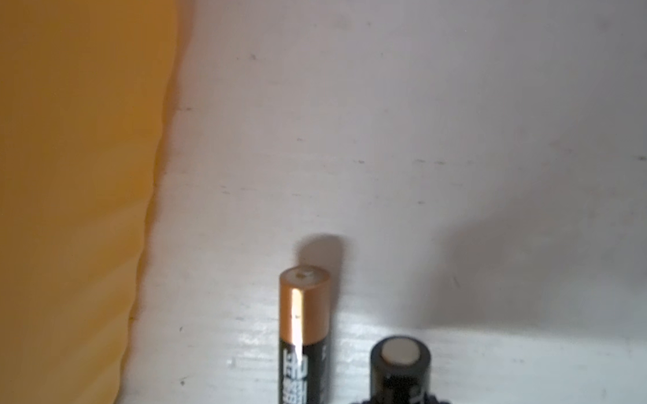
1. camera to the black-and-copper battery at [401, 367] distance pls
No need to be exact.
Around 79 mm.
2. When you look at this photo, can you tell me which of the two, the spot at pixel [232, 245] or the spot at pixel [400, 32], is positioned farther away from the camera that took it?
The more distant is the spot at pixel [232, 245].
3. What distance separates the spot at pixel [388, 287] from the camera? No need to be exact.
I'd say 109 mm.
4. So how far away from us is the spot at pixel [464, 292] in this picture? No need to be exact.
Looks like 104 mm.
